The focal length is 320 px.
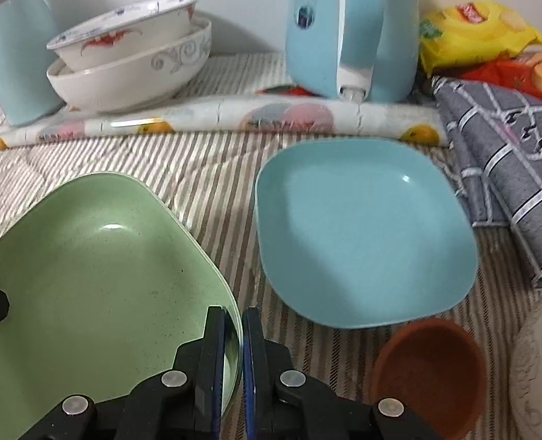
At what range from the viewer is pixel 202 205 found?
235mm

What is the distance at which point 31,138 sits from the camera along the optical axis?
290mm

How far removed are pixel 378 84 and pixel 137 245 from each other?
25.3 cm

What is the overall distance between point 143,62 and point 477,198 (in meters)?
0.298

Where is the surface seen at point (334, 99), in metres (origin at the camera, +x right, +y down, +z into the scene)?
(0.059, -0.107, 0.267)

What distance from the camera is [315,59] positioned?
275 mm

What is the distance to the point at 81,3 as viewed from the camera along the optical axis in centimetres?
32.3

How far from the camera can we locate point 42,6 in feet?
0.863

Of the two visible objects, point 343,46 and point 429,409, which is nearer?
point 429,409

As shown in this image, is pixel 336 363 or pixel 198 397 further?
pixel 336 363

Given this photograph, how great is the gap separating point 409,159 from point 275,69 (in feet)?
0.709

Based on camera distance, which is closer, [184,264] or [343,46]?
[184,264]

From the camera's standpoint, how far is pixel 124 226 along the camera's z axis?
15.7cm

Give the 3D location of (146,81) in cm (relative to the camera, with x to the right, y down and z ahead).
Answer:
(-11.1, -13.0, 25.6)

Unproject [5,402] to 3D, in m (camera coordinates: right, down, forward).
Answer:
(-0.133, 0.094, 0.099)

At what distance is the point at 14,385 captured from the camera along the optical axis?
0.110 m

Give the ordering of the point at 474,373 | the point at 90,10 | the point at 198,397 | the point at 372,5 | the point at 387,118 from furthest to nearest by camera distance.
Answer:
the point at 90,10
the point at 387,118
the point at 372,5
the point at 474,373
the point at 198,397

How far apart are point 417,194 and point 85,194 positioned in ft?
0.731

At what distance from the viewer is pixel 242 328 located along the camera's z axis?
4.17 inches

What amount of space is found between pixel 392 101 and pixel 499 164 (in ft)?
0.445

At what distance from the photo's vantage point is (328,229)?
0.702 feet

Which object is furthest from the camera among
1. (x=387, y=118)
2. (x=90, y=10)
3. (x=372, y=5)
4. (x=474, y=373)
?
(x=90, y=10)
